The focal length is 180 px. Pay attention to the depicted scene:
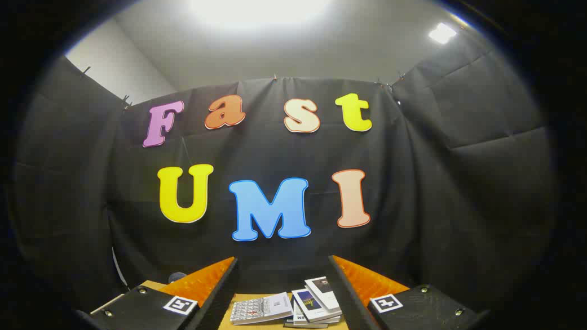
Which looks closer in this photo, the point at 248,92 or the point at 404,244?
the point at 404,244

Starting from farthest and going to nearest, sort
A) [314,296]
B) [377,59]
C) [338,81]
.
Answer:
1. [377,59]
2. [338,81]
3. [314,296]

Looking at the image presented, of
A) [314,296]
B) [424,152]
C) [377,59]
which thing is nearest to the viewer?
[314,296]

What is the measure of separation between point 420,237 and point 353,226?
1.115 feet

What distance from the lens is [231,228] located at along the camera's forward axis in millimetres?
727

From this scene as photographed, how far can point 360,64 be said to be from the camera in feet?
6.97

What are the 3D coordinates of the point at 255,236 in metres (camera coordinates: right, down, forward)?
(-0.160, 0.348, 0.720)

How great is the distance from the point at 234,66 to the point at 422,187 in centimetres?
280.3

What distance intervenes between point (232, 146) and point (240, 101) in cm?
30.9

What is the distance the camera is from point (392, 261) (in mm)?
687

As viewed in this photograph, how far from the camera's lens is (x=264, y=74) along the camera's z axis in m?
2.40

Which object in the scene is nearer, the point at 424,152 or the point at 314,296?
the point at 314,296

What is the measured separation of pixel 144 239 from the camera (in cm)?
68.5

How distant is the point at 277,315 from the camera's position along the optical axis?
1.388ft

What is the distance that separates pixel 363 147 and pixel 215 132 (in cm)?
70.9

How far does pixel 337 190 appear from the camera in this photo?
0.78m

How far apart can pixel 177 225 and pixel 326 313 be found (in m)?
0.78

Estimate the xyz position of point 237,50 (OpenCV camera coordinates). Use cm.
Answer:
(-73.7, -189.5, 205.7)

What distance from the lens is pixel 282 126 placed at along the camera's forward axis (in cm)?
85.4

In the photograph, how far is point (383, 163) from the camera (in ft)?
2.49

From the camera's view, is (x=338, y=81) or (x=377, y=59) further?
(x=377, y=59)

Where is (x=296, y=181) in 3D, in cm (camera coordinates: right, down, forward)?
(1.2, 8.0, 78.1)

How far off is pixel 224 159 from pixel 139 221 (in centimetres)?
64.4
